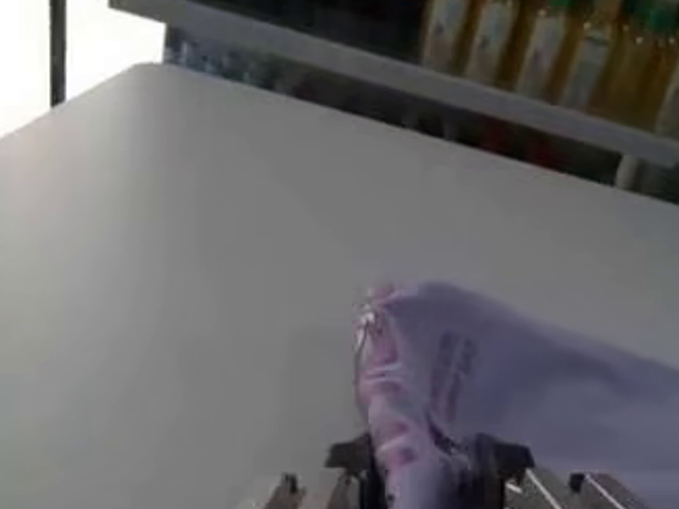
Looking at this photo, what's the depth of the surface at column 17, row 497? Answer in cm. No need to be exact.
The camera is 20cm from the surface at column 17, row 497.
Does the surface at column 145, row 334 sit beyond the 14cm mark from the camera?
yep
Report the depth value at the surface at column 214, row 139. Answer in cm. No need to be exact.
I'd say 41cm.
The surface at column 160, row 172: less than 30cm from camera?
nope
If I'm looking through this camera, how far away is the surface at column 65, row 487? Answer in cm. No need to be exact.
The surface at column 65, row 487 sits about 21cm away.
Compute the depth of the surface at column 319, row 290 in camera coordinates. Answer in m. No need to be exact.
Around 0.31m.
